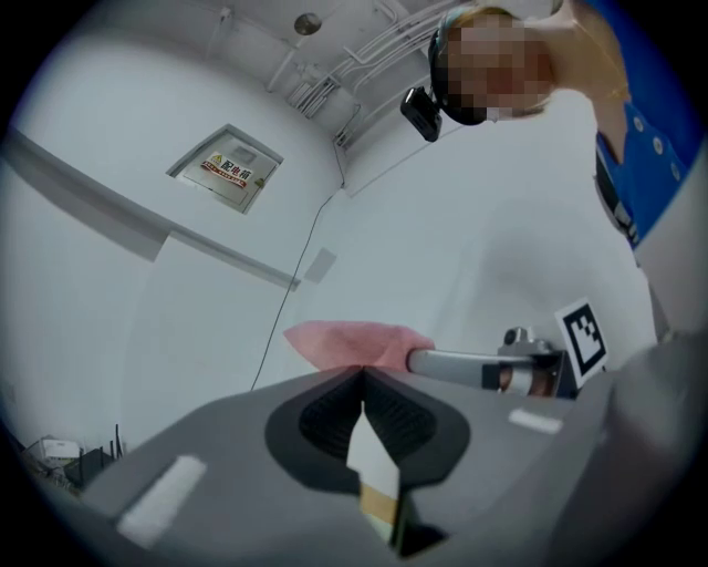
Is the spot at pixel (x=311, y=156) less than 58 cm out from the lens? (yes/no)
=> no
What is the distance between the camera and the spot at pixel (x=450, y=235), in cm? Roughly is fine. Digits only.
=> 48
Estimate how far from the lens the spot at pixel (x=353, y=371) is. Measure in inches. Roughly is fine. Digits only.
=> 4
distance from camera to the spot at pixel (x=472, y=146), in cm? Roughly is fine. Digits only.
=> 52
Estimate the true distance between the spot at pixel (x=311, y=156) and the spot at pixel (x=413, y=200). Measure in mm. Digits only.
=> 993
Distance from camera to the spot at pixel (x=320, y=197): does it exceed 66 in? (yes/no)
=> no
